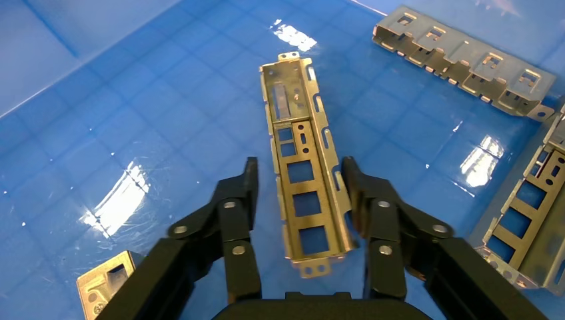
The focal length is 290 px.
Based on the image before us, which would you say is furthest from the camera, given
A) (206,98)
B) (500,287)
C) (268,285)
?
(206,98)

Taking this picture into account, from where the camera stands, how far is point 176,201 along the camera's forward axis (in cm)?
17.3

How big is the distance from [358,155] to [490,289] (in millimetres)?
108

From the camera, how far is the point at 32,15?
7.60 inches

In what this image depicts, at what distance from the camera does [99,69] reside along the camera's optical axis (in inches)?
8.89

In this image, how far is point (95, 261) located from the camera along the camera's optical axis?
0.159m

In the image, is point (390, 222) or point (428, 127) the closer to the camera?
point (390, 222)

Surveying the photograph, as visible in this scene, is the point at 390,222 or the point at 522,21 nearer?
the point at 390,222

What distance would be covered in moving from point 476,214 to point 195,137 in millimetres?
174

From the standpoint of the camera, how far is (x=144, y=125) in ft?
0.654

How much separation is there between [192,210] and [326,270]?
8.3 cm

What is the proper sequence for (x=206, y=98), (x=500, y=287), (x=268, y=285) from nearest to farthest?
(x=500, y=287), (x=268, y=285), (x=206, y=98)

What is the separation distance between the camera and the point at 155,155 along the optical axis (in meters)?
0.188

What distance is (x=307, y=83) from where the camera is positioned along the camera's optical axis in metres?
0.182

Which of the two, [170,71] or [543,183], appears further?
[170,71]

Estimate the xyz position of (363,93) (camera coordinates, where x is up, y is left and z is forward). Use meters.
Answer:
(0.048, -0.055, 0.199)

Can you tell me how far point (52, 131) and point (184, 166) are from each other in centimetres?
10.4

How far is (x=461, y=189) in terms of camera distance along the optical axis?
0.165 meters

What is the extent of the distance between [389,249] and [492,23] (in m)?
0.189

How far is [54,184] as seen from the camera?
0.183 m

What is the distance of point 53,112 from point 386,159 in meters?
0.235

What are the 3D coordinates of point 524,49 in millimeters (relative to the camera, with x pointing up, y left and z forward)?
(75, -158, 188)

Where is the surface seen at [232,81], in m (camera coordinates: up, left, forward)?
(0.060, 0.037, 0.212)
